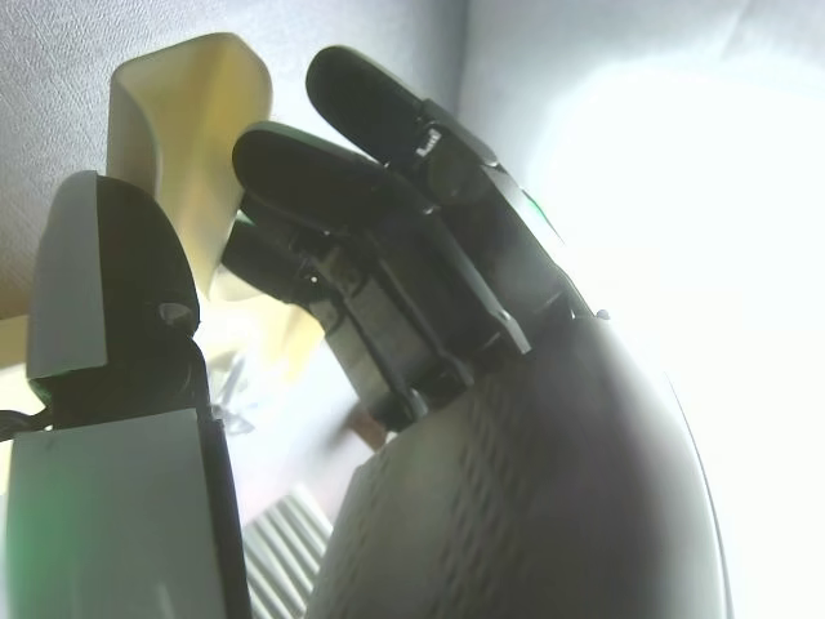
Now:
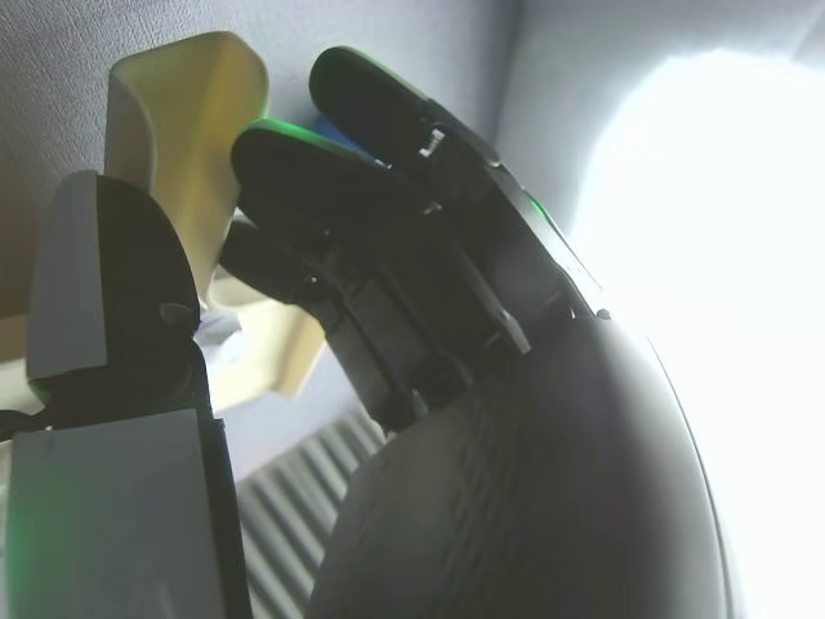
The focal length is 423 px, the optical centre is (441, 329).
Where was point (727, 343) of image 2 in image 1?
[690, 345]
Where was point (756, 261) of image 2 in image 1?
[706, 264]
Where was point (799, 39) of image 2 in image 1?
[719, 52]
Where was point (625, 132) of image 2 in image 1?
[571, 146]
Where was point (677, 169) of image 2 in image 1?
[623, 180]
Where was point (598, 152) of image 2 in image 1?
[549, 167]
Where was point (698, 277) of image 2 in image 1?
[655, 282]
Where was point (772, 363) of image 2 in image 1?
[735, 361]
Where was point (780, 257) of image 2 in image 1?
[728, 259]
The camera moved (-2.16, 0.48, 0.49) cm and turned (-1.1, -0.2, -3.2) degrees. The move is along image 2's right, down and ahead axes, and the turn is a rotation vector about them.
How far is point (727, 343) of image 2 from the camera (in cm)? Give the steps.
In image 1: (690, 345)
Lens distortion: small
With the camera's turn undone = (690, 345) rotated by (1.1, 0.2, 3.2) degrees = (691, 351)
Disparity in x = 691 − 727 = -36 px
Pixels from centre = 691 − 441 = 250 px
Depth = (focal length × move right − pixels from centre × move ahead) / disparity = (423 × (-2.16) − 250 × 0.49) / (-36) = (-913.68 − 122.5) / (-36) = -1036.18 / (-36) = 28.8 cm
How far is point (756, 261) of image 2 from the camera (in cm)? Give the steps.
In image 1: (706, 264)
Lens distortion: small
With the camera's turn undone = (706, 264) rotated by (1.1, 0.2, 3.2) degrees = (712, 271)
Disparity in x = 712 − 756 = -44 px
Pixels from centre = 712 − 441 = 271 px
Depth = (focal length × move right − pixels from centre × move ahead) / disparity = (423 × (-2.16) − 271 × 0.49) / (-44) = (-913.68 − 132.79) / (-44) = -1046.47 / (-44) = 23.8 cm
